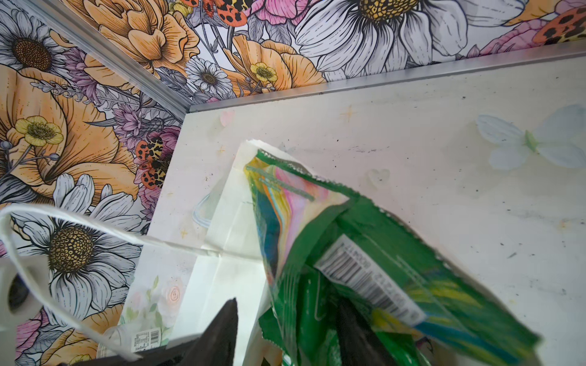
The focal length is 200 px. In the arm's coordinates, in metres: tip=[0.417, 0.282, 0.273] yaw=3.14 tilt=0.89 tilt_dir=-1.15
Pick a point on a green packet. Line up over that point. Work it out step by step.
Green packet: at (338, 248)
Going straight down, the gripper lands at: (284, 311)
Offset right in the image: about 0.031 m
Offset up in the image: about 0.024 m
Image right, in the arm's axes = (cos(yaw), sin(yaw)) = (cos(3.14), sin(3.14)) = (-1.000, 0.002)
Image up, in the arm's axes = (-sin(yaw), cos(yaw)) = (-0.002, -1.000)
Move = offset right * image right + offset up * image up = 0.031 * (-1.000, 0.002) + 0.024 * (-0.002, -1.000) = (-0.031, -0.024) m
Target = tip + move = (0.417, 0.282) + (-0.031, -0.024) = (0.386, 0.258) m
Length of the move = sqrt((-0.031)^2 + (-0.024)^2) = 0.039 m
Lined up to begin with (within 0.02 m)? 0.039 >= 0.02, so no
